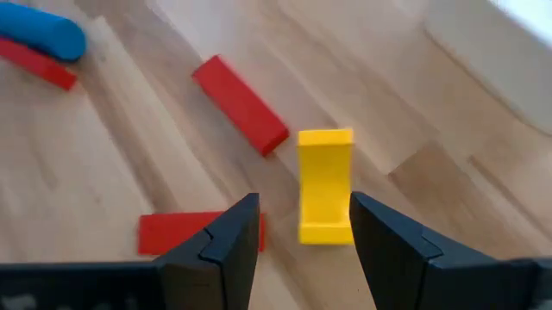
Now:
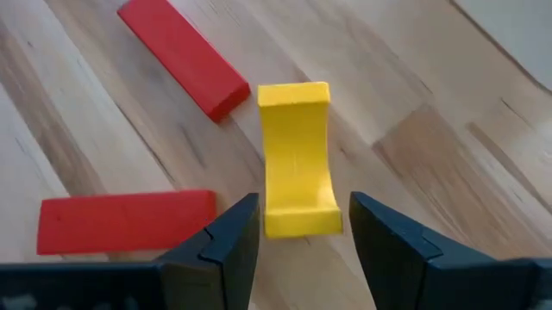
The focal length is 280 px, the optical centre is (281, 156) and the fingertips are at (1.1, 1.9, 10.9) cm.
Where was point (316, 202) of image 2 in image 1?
[341, 218]
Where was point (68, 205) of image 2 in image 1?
[157, 219]
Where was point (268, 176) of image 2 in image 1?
[304, 199]
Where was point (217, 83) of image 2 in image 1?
[265, 128]
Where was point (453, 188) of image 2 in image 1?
[455, 209]
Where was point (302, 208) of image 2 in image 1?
[329, 223]
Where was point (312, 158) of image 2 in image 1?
[338, 186]
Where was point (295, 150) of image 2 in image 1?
[326, 179]
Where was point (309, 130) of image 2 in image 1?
[336, 164]
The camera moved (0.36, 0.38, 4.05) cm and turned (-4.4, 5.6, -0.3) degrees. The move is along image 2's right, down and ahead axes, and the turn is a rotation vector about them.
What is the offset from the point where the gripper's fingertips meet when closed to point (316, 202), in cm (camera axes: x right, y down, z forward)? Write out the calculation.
Same point in image 1: (341, 218)
Lens distortion: small
With the camera's turn undone = (341, 218) rotated by (4.4, -5.6, 0.3) degrees = (312, 195)
Shift in y = 195 - 202 = -7 px, too small to triangulate
Depth by eye ≈ 11.0 cm
Right of the camera = (x - centre x) × depth / focal length = (316 - 281) × 11.0 / 280 = 1.4 cm
Down from the camera = (y - centre y) × depth / focal length = (202 - 156) × 11.0 / 280 = 1.8 cm
Offset = (right, down, depth) - fingertips = (1.4, 1.8, 11.0) - (1.1, 1.9, 10.9) = (0.3, -0.1, 0.1) cm
Between the fingers? yes
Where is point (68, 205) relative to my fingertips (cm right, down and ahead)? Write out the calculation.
Same point in image 1: (157, 219)
Lens distortion: small
With the camera's turn undone = (157, 219) rotated by (4.4, -5.6, 0.3) degrees = (124, 199)
Shift in x = 124 - 68 = 56 px
Pixels from centre = 124 - 281 = -157 px
Depth = (focal length × move right - pixels from centre × move ahead) / shift = (280 × 0.36 - (-157) × 4.05) / 56 = (100.8 - (-635.85)) / 56 = 736.65 / 56 = 13.2 cm
Right of the camera ≈ -10.2 cm
Down from the camera ≈ 2.4 cm
Offset = (right, down, depth) - fingertips = (-10.2, 2.4, 13.2) - (1.1, 1.9, 10.9) = (-11.3, 0.5, 2.3) cm
Between the fingers? no
